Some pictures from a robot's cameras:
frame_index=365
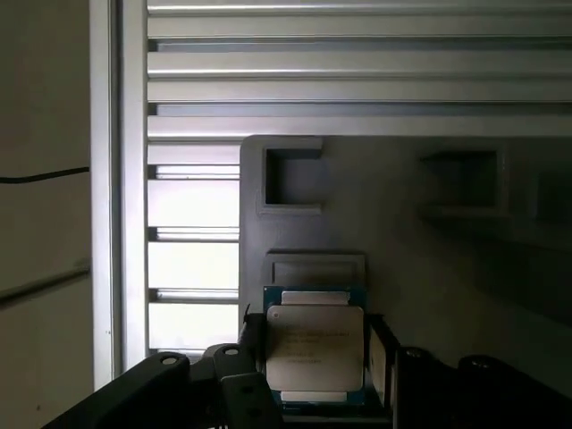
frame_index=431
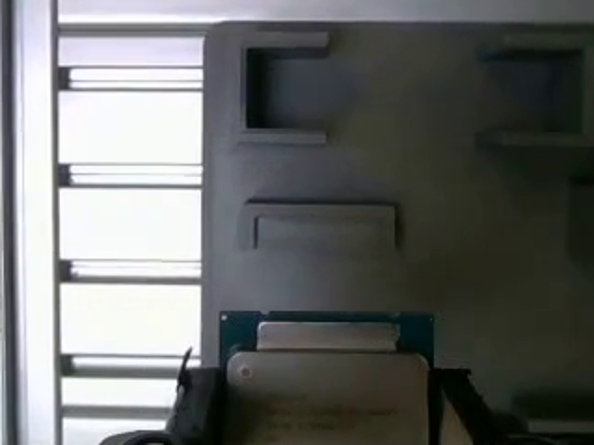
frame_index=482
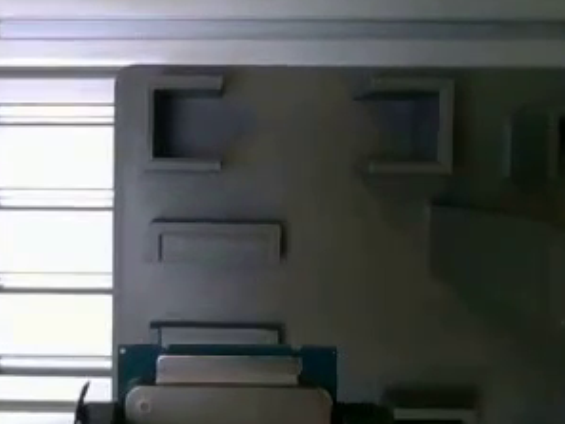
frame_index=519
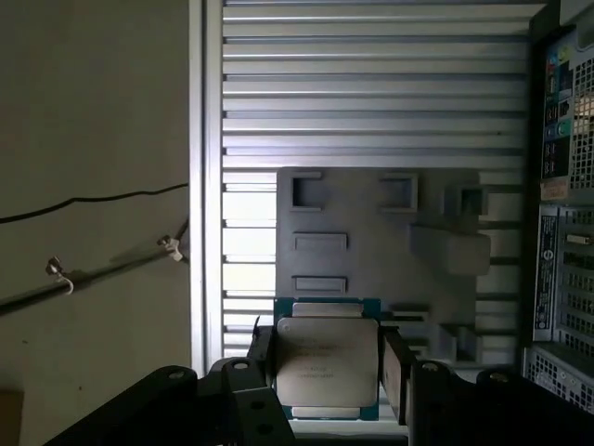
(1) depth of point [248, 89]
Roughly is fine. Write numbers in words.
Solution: Forty centimetres.
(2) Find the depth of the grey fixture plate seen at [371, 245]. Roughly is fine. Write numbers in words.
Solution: Forty centimetres.
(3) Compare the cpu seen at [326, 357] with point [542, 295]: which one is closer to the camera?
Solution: The cpu seen at [326, 357].
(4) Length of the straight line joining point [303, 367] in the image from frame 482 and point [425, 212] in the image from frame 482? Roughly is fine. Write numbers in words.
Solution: Twenty centimetres.
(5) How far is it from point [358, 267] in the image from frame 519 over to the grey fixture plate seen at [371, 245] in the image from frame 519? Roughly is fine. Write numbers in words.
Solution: Three centimetres.
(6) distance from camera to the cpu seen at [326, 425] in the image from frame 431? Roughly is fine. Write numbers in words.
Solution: Sixteen centimetres.
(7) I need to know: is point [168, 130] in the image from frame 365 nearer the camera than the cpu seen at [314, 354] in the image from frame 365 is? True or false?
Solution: False.
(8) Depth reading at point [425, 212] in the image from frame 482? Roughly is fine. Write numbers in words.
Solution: Thirty-six centimetres.
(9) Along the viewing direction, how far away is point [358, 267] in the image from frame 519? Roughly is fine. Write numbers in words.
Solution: Forty centimetres.
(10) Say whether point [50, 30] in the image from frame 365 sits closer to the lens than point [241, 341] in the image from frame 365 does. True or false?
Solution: False.
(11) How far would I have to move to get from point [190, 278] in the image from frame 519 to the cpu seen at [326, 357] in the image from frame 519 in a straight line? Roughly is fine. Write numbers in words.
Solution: Twenty-nine centimetres.
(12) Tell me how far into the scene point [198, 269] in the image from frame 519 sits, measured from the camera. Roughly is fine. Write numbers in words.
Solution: Forty-one centimetres.
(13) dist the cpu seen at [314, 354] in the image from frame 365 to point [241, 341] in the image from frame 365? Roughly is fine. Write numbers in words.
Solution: Four centimetres.
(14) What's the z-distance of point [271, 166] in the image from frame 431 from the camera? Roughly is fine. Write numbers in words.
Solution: Twenty-nine centimetres.
